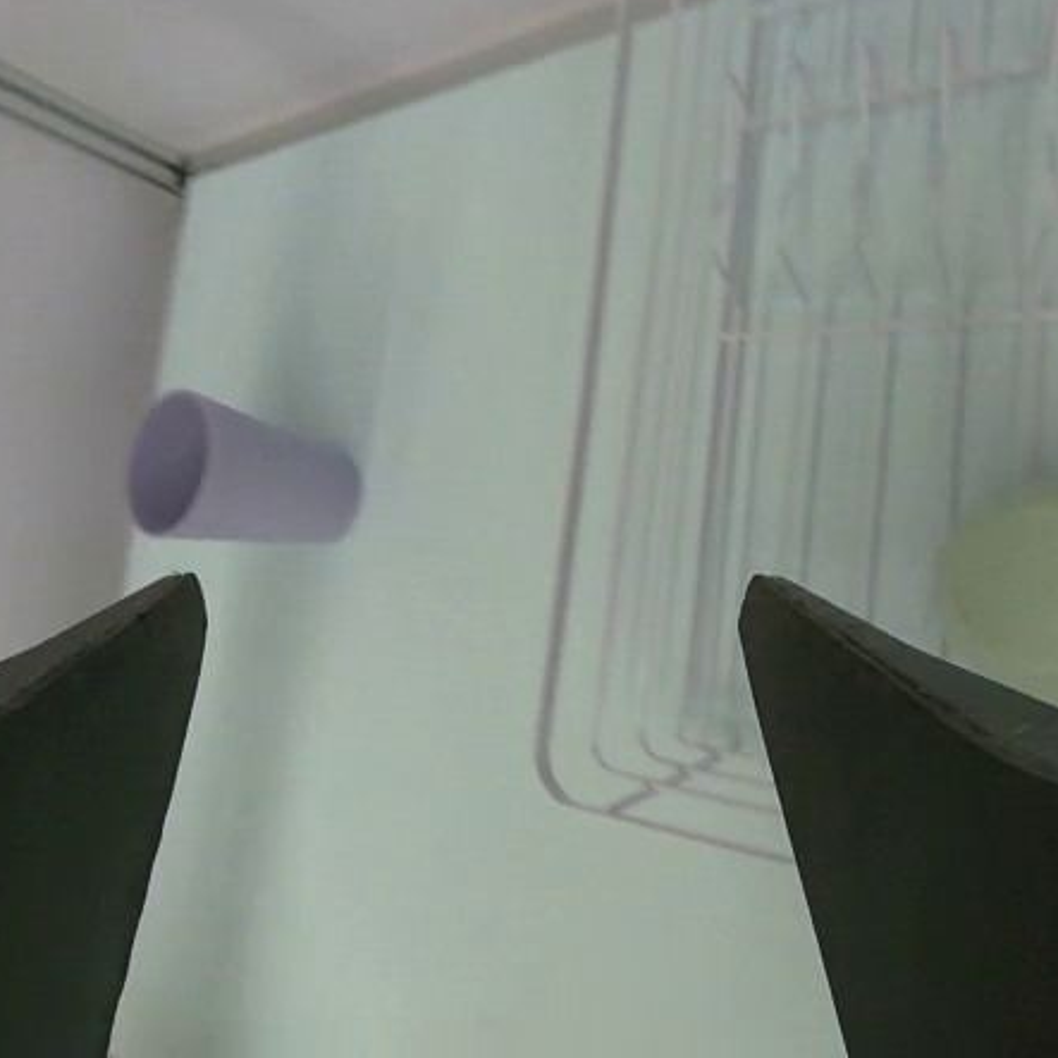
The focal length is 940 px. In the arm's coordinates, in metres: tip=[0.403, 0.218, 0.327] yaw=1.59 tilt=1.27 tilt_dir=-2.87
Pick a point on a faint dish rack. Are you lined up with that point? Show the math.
Faint dish rack: pixel (851, 271)
Going straight down, the gripper lands at: (951, 697)
Error right in the picture ≈ -0.014 m
Error up in the picture ≈ 0.195 m
Picture right, in the arm's axes = (cos(yaw), sin(yaw)) = (cos(1.59), sin(1.59)) = (-0.019, 1.000)
Picture up, in the arm's axes = (-sin(yaw), cos(yaw)) = (-1.000, -0.019)
Move = error right × picture right + error up × picture up = -0.014 × (-0.019, 1.000) + 0.195 × (-1.000, -0.019) = (-0.195, -0.018) m
Target = tip + move = (0.403, 0.218) + (-0.195, -0.018) = (0.208, 0.200) m
Length of the move = √((-0.195)² + (-0.018)²) = 0.196 m
Lined up (within 0.02 m)? 0.196 ≥ 0.02, so no
